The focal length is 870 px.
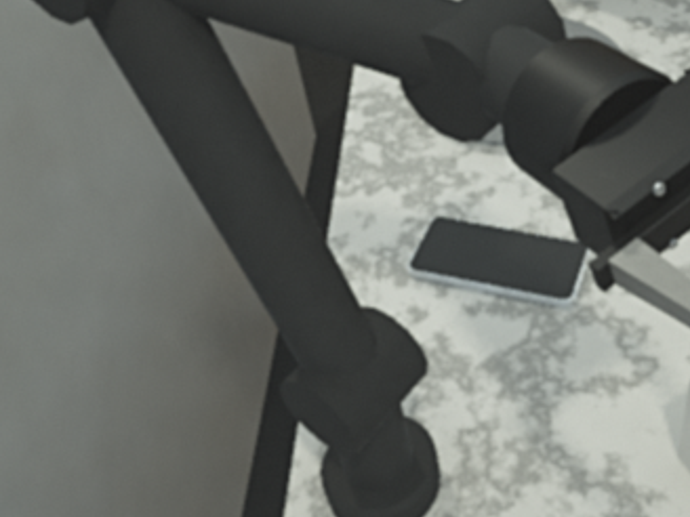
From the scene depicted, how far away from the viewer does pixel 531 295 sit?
74.2cm

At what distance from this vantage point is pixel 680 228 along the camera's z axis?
12.55 inches

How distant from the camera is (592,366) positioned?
68.8cm

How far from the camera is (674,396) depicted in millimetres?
654

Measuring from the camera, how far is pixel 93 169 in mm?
1203

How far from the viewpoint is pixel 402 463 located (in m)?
0.607

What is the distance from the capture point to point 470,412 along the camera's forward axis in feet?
2.240

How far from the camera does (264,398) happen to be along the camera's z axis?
1.898 m

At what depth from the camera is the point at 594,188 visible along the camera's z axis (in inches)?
12.52
